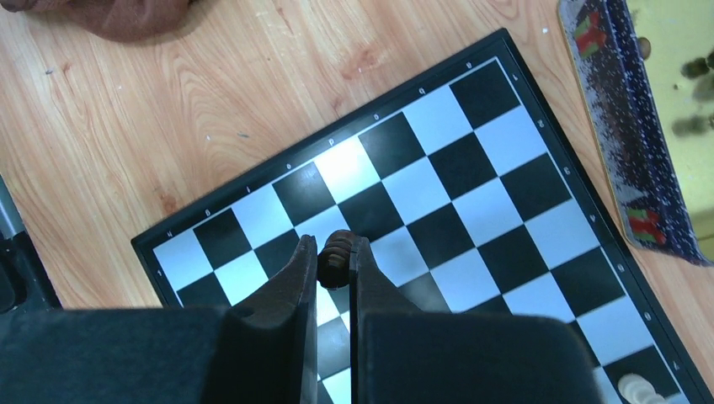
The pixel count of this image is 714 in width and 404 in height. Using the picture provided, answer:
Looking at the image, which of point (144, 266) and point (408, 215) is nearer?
point (408, 215)

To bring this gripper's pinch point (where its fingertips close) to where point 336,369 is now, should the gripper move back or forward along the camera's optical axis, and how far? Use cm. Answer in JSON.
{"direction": "back", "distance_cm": 9.6}

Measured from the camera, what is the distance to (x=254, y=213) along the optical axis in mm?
235

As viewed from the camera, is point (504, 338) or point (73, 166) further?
point (73, 166)

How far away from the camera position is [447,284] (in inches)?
8.72

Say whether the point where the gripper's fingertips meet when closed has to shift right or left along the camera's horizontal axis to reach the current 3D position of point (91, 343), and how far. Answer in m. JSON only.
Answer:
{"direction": "left", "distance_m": 0.017}

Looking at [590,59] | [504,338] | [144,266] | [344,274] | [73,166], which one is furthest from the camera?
[73,166]

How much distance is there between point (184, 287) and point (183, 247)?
27 millimetres

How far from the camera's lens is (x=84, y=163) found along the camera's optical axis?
267 mm

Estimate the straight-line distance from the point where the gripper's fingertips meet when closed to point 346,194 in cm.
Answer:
8.2

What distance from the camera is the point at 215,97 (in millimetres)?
254

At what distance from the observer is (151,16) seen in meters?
0.24

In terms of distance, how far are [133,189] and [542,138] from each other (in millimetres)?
279

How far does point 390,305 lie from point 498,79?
0.18m

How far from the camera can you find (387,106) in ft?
0.73

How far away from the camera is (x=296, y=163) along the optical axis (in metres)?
0.23

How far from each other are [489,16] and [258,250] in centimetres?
21.2

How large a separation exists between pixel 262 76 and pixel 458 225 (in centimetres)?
16.5

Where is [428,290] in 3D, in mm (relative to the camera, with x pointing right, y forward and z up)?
(46, 223, -56)

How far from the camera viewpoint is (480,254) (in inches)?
8.61

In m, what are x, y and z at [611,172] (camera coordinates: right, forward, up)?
(0.157, 0.218, 0.016)

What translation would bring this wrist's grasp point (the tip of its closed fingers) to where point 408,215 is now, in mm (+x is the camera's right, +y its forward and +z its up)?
(40, 74, 10)

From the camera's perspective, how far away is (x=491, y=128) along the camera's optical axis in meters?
0.22

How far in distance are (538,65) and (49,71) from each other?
1.143ft

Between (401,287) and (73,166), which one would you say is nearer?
(401,287)

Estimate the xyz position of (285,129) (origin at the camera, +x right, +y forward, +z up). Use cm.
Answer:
(-4.7, 24.8, 4.8)

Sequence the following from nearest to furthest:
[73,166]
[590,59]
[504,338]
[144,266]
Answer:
[504,338] → [590,59] → [144,266] → [73,166]
